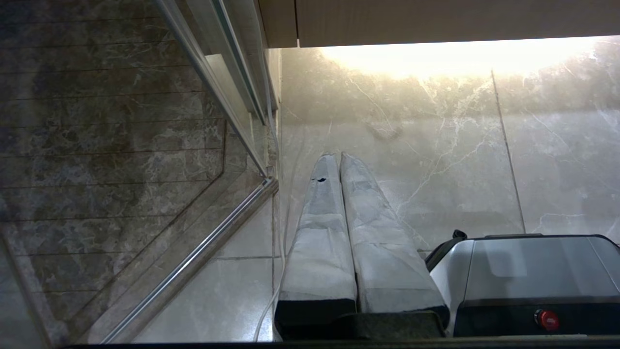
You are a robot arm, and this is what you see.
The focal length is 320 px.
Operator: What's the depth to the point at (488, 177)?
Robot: 75.9 centimetres
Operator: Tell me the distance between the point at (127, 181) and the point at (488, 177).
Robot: 85.9 centimetres
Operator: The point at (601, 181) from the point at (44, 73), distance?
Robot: 141.7 centimetres
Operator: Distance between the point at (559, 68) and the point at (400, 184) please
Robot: 55.0 centimetres
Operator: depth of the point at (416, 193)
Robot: 75.0 centimetres
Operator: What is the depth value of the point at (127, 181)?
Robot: 72.8 centimetres
